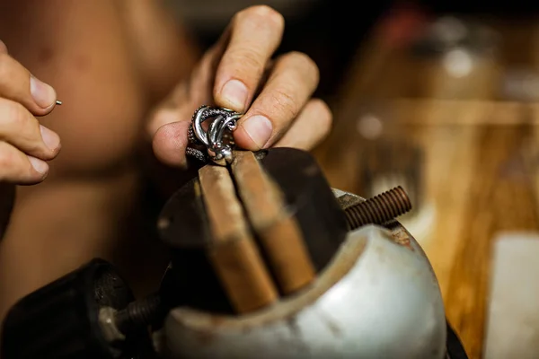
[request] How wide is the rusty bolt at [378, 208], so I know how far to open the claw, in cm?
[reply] I'd estimate 1 centimetre.
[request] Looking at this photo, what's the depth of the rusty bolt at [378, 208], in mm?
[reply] Roughly 333 millimetres from the viewpoint.
